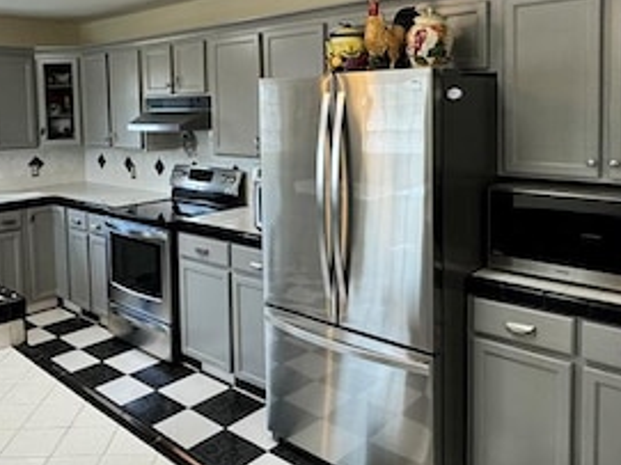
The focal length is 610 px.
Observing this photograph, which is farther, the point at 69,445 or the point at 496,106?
the point at 496,106

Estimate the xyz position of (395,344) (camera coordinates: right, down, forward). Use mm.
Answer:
(325, 409, 2465)

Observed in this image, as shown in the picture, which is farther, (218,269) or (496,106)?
(218,269)

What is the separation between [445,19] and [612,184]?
93 centimetres

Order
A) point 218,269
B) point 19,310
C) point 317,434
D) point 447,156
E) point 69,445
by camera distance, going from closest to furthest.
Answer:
point 69,445 < point 19,310 < point 447,156 < point 317,434 < point 218,269

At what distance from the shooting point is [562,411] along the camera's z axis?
231 cm

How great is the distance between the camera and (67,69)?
194 inches

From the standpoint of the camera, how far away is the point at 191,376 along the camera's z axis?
12.1 ft

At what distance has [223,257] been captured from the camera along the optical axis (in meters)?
3.41

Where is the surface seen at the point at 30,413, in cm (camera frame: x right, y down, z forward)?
(-65, 40, 146)

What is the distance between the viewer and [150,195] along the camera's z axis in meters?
4.69

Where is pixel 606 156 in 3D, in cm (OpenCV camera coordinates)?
(111, -31, 231)

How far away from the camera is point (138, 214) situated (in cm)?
393

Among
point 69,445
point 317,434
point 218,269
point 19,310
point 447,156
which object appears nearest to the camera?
point 69,445

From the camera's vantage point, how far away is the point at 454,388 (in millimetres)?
2506

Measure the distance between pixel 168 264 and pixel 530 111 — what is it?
2261mm

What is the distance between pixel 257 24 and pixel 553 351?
2277 mm

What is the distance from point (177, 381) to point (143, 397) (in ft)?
0.78

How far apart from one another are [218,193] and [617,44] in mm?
2622

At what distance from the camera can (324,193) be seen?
252cm

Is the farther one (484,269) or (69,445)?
(484,269)

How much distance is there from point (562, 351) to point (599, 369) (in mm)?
126

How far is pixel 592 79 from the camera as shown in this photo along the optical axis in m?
2.28
